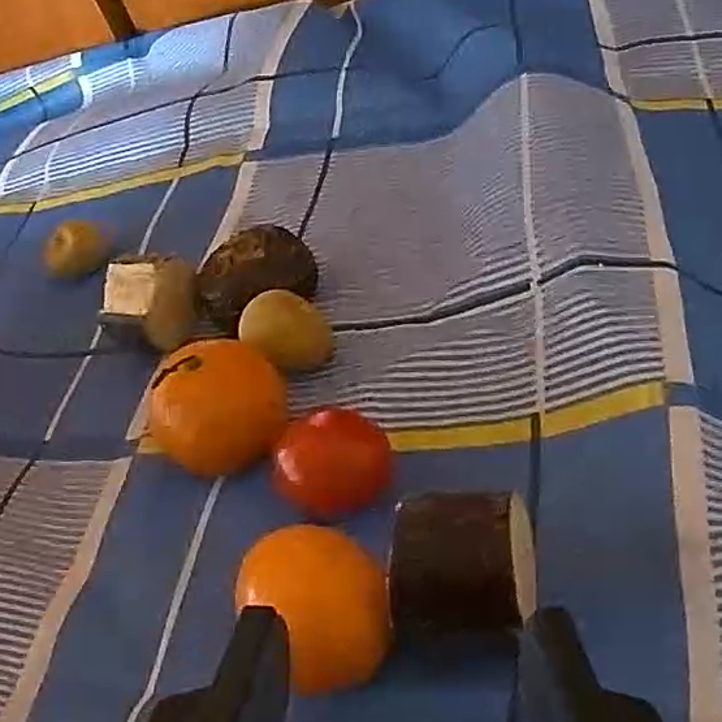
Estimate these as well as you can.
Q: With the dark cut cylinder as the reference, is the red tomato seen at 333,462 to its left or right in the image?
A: left
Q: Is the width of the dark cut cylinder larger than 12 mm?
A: yes
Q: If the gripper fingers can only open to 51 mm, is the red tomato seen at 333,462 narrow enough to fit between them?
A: yes
